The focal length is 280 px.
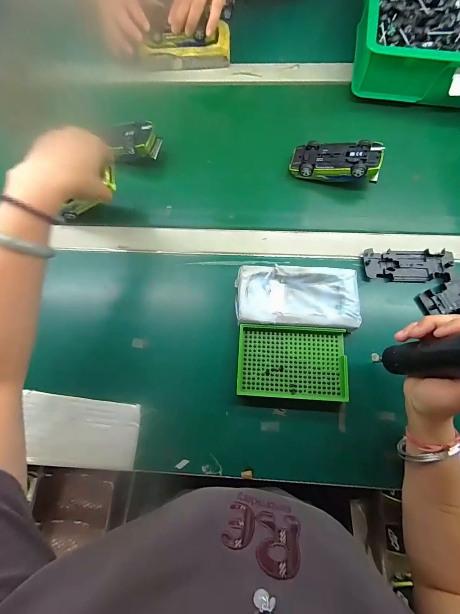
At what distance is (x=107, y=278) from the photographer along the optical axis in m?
0.448

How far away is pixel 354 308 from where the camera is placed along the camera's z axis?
0.366m

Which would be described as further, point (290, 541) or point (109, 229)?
point (109, 229)

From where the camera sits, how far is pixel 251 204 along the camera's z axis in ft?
1.637

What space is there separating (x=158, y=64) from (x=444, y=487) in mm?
740

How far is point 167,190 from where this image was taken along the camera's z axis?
47.8 centimetres

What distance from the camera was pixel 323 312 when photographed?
0.369 metres

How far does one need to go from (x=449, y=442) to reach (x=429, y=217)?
33.0 cm

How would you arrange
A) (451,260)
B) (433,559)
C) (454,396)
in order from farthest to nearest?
(451,260), (433,559), (454,396)

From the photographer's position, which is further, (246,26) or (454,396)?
(246,26)

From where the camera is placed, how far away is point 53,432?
36.3cm

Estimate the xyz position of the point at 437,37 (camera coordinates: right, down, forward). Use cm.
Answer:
(34.3, -44.4, 46.1)

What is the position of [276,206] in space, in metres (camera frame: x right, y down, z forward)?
(0.081, -0.177, 0.492)

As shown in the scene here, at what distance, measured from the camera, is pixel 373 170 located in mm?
409

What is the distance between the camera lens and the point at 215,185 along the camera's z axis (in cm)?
49.2

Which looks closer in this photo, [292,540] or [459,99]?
[292,540]

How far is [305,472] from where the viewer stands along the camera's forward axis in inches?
14.47

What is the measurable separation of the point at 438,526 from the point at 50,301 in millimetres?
540

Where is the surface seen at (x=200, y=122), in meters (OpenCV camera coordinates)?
(-0.051, -0.314, 0.474)

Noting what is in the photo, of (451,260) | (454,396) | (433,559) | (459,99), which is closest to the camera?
(454,396)

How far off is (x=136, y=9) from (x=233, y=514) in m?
0.717

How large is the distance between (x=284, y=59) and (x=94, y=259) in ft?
1.647

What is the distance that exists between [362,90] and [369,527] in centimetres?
77.4
